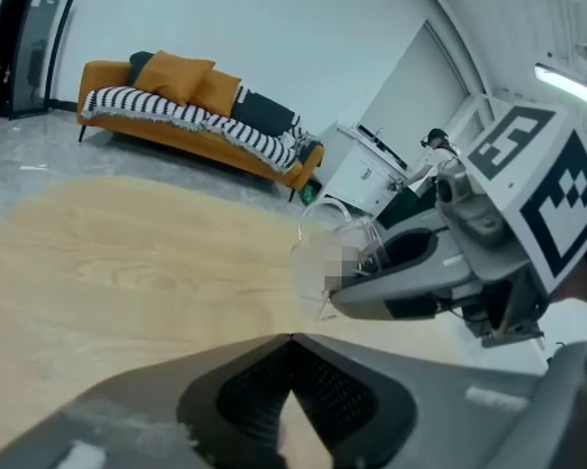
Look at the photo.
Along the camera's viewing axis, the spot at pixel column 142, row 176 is 0.921 m out.
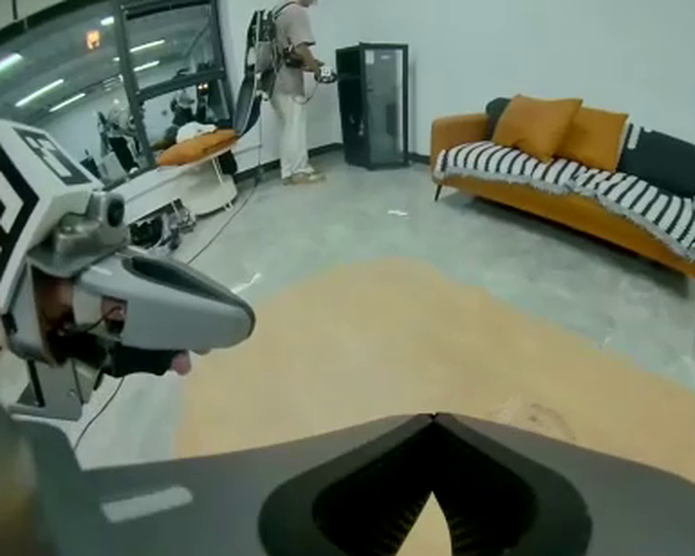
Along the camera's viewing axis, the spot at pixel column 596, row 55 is 0.812 m out.
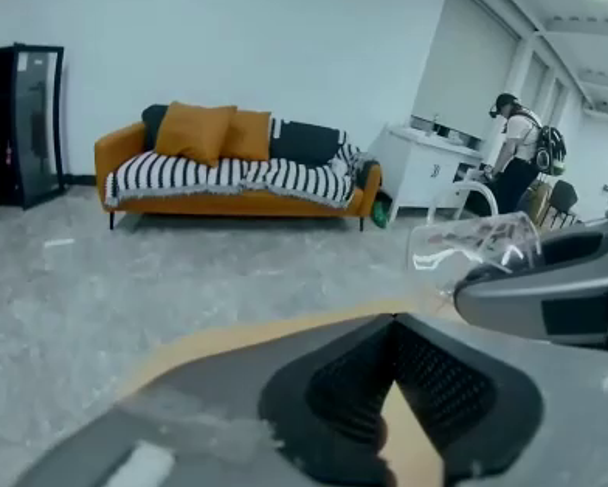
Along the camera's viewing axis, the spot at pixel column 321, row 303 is 1.127 m out.
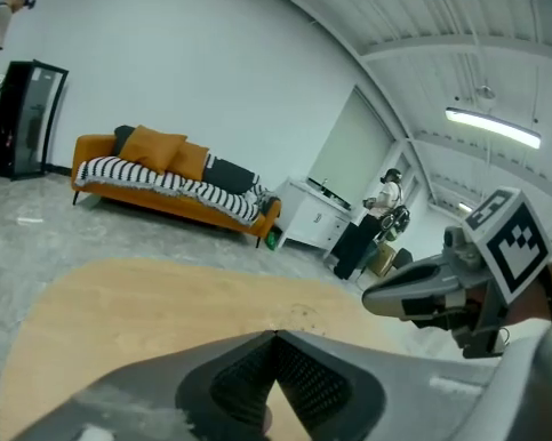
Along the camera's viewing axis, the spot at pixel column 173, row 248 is 1.043 m out.
